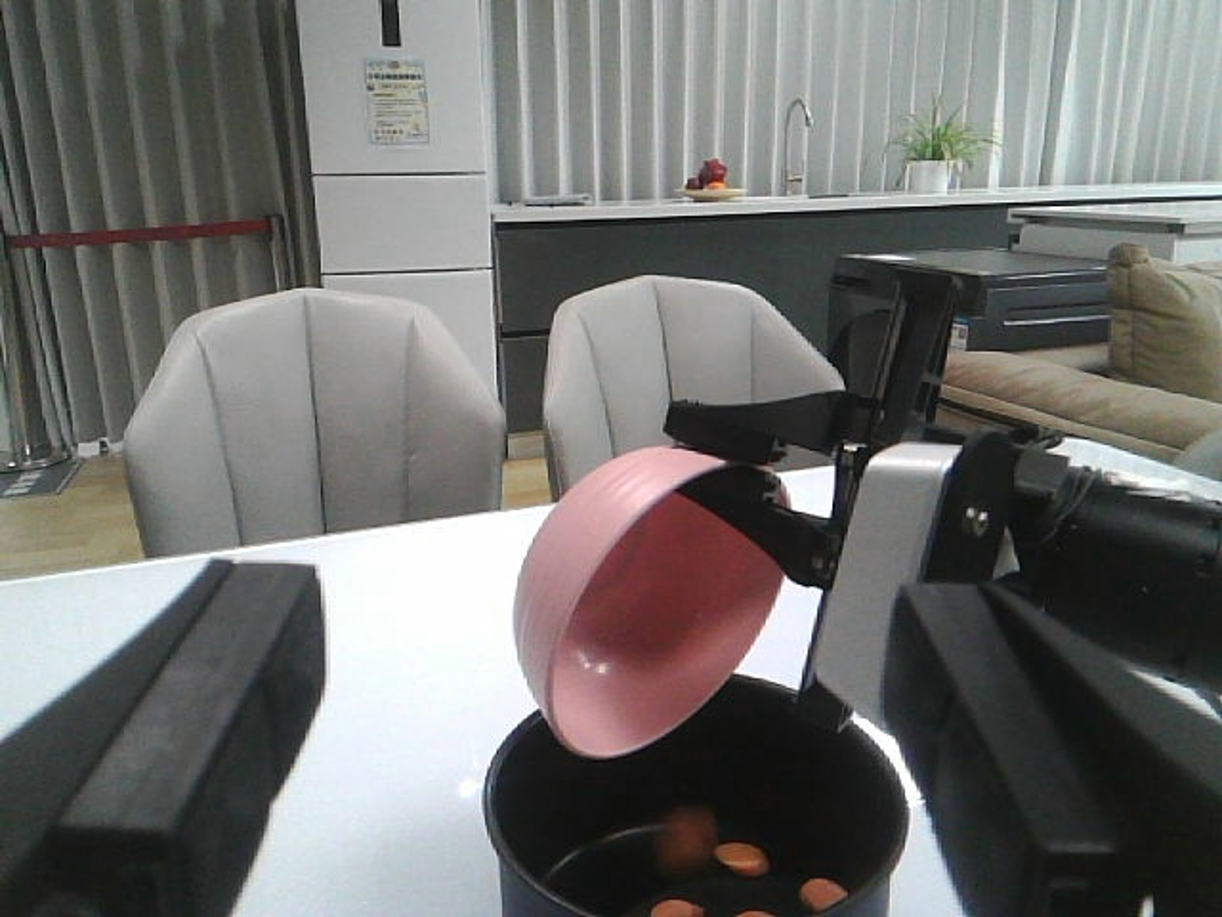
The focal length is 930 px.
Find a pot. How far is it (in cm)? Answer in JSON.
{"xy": [791, 788], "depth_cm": 43.8}
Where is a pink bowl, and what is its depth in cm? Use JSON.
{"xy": [646, 597], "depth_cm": 40.6}
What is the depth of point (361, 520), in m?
1.337
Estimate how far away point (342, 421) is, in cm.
132.5
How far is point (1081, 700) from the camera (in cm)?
8.1
